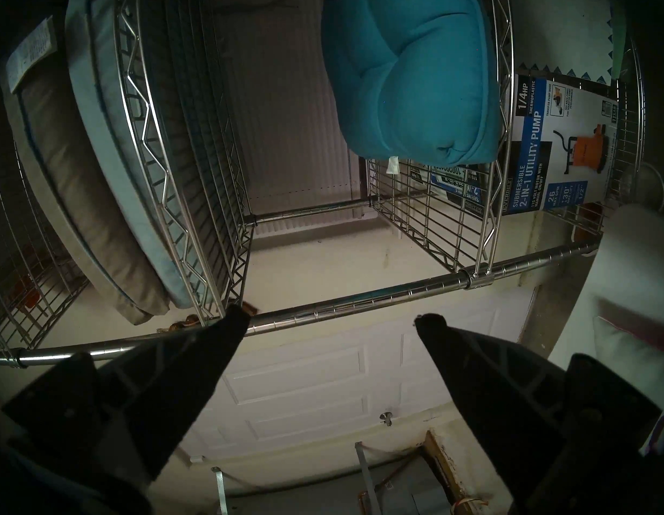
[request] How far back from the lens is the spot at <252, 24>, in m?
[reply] 0.600 m, roughly.
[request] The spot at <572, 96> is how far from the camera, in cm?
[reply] Estimated at 30.4 cm.
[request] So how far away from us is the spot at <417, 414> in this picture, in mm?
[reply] The spot at <417, 414> sits about 1500 mm away.
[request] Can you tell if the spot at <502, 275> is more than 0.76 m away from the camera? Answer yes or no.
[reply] No
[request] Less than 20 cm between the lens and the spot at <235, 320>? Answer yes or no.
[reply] Yes
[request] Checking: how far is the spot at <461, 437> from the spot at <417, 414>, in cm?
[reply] Best guess: 32.7 cm.
